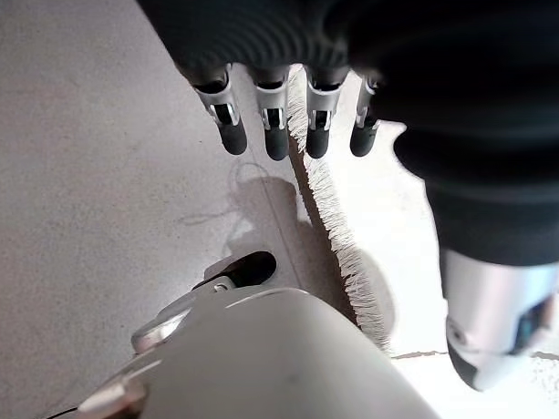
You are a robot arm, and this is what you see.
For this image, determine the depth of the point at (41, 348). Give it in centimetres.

53.2 centimetres.

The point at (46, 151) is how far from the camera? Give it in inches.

Approximately 23.3 inches.

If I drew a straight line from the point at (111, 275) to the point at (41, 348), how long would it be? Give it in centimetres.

Around 18.2 centimetres.

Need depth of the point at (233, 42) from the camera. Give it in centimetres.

About 7.4 centimetres from the camera.

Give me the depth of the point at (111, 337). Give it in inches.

Its depth is about 21.8 inches.

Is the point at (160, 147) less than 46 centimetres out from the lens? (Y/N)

N

